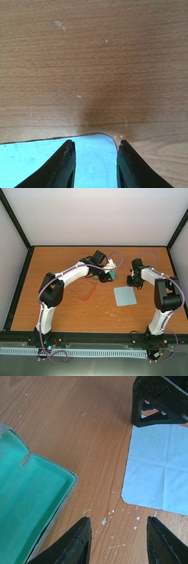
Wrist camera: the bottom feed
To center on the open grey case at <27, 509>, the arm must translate left.
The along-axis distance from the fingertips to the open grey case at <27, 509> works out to 0.072 m.
